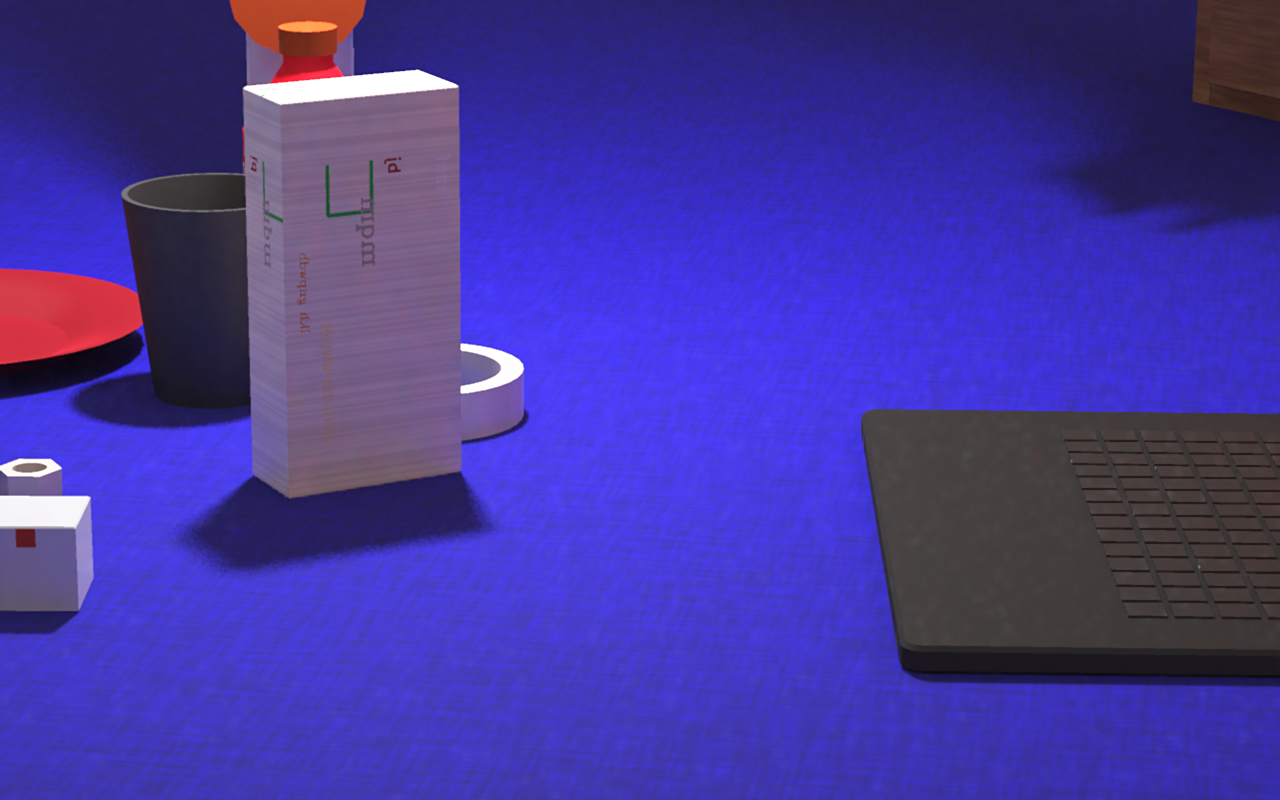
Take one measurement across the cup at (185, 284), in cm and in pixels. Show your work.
Real size ≈ 12.4 cm
Edges: (183, 175), (188, 407)
Size in pixels = √((188 − 183)² + (407 − 175)²) = 232 px
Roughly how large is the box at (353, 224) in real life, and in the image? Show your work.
Real size ≈ 19.0 cm
Edges: (350, 77), (360, 487)
Size in pixels = √((360 − 350)² + (487 − 77)²) = 410 px
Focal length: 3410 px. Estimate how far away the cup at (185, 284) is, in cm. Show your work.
Depth = focal length × real size ÷ size in pixels = 3410 × 12.4 ÷ 232 = 182.3 cm
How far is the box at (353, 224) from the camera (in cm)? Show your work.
Depth = focal length × real size ÷ size in pixels = 3410 × 19.0 ÷ 410 = 158.0 cm
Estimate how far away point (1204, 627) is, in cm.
137.9
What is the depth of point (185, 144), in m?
2.320
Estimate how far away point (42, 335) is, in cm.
182.7
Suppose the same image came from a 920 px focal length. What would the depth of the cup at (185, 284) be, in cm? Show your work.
Depth = focal length × real size ÷ size in pixels = 920 × 12.4 ÷ 232 = 49.2 cm
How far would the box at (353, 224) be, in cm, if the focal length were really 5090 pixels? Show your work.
Depth = focal length × real size ÷ size in pixels = 5090 × 19.0 ÷ 410 = 235.9 cm
